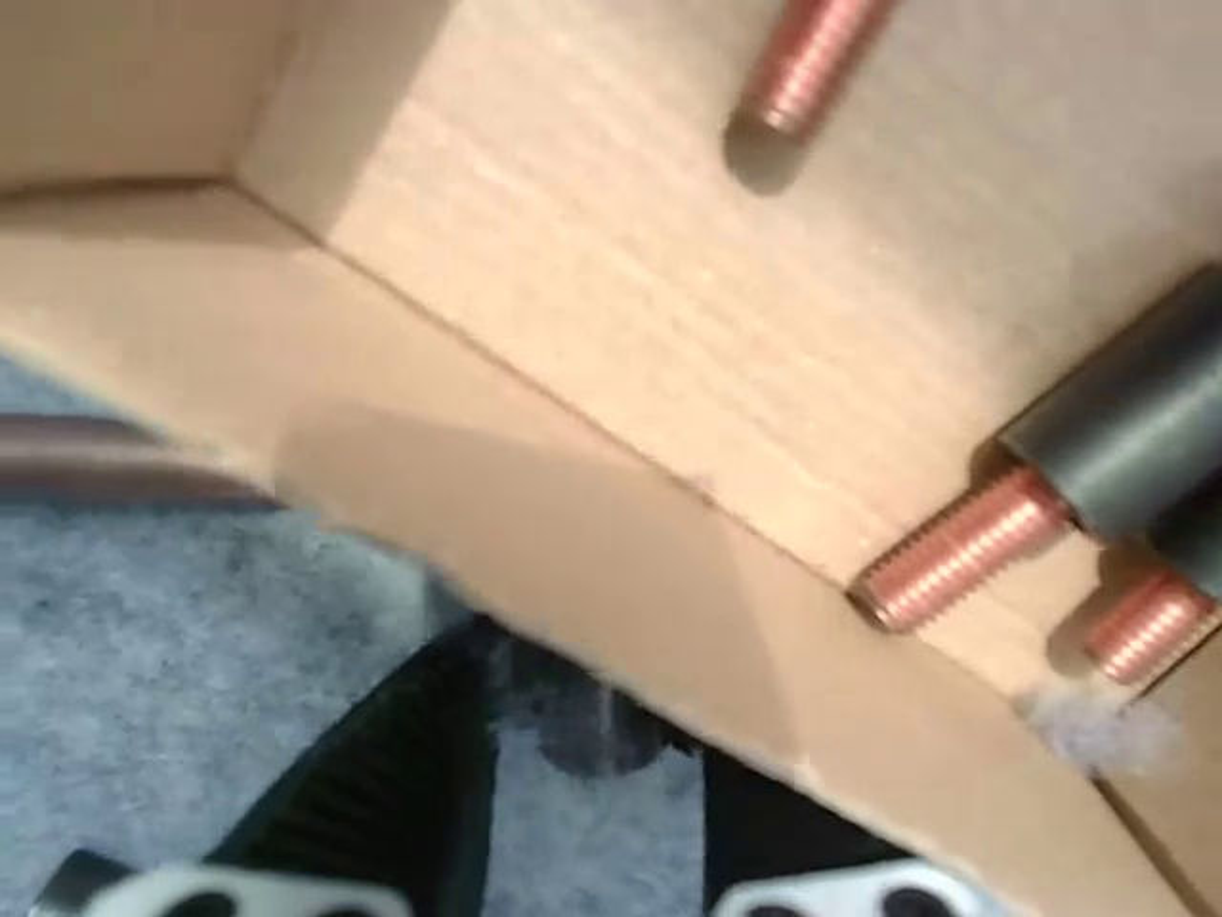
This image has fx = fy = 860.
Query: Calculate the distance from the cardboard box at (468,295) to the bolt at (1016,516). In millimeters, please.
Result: ~67mm.
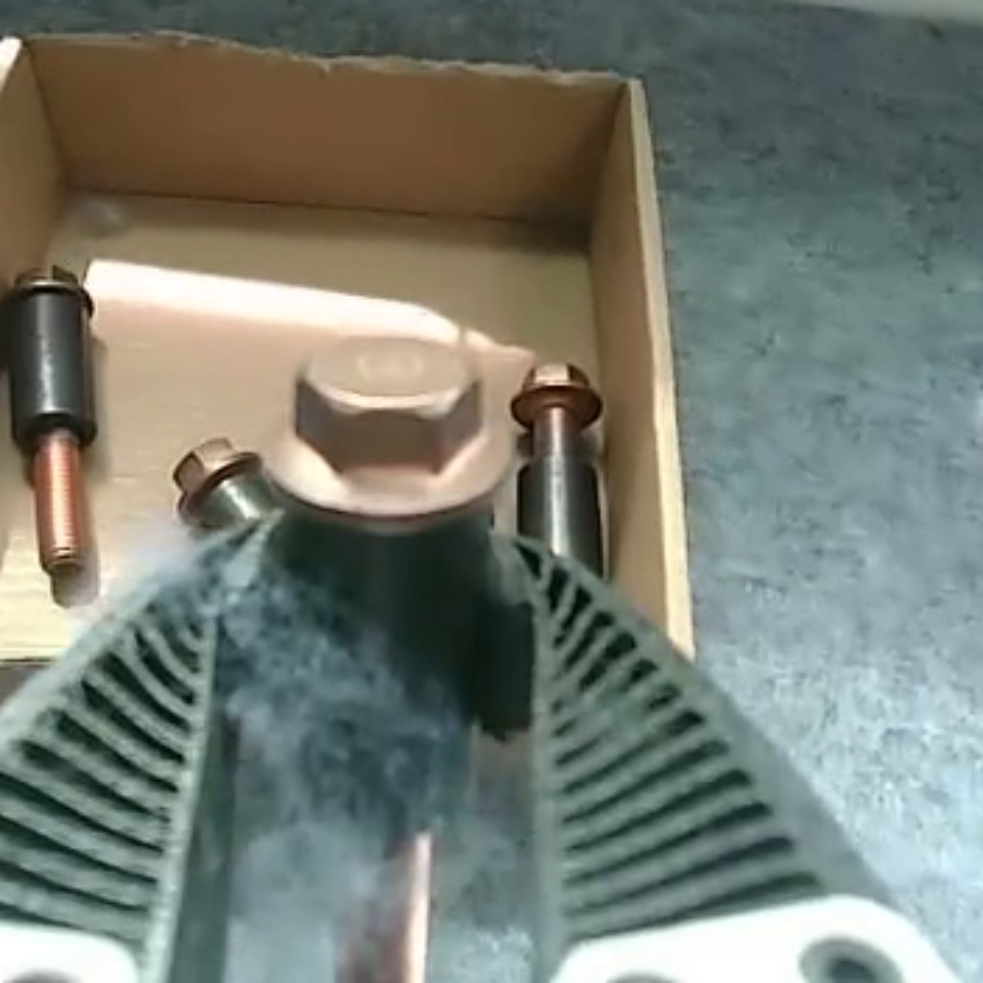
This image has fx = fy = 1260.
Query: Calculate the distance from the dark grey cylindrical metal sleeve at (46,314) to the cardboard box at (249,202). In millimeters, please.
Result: ~70mm.
